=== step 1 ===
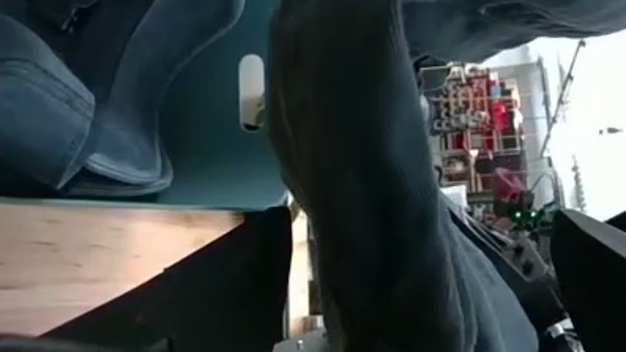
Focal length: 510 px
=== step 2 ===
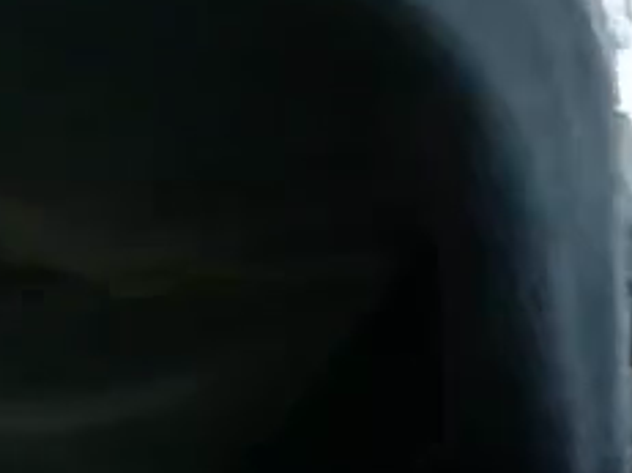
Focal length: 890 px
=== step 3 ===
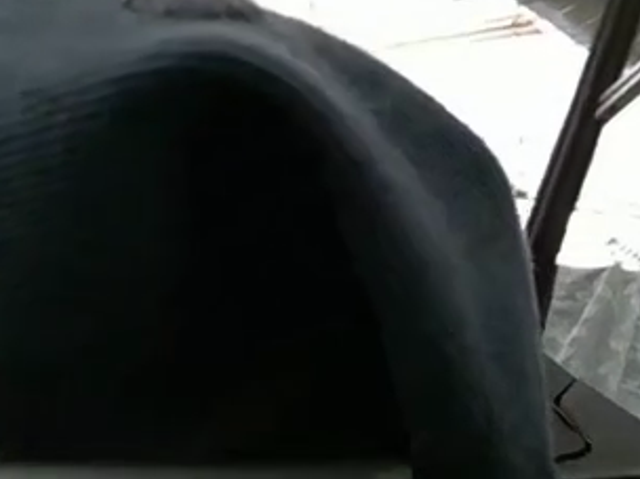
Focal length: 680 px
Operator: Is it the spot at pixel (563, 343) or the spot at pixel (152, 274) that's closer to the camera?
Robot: the spot at pixel (152, 274)
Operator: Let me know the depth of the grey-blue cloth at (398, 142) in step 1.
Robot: 7.8 cm
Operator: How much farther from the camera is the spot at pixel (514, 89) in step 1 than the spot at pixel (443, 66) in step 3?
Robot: 127.0 cm
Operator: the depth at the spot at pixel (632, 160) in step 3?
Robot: 350.5 cm
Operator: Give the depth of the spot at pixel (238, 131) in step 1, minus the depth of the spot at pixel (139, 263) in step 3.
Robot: 32.7 cm
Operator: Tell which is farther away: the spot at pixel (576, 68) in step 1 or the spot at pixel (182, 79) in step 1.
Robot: the spot at pixel (576, 68) in step 1
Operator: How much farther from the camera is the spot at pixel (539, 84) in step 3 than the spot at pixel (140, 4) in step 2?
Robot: 324.3 cm
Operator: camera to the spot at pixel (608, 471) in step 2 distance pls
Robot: 6.1 cm
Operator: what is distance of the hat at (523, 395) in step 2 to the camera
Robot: 6.7 cm
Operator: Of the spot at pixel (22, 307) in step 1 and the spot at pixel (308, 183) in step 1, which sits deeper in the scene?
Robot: the spot at pixel (22, 307) in step 1
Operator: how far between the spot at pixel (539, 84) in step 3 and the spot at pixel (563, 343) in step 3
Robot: 142.4 cm
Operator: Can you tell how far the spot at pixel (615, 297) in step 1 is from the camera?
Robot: 7.8 cm
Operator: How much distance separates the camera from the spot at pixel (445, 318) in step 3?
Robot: 6.9 cm
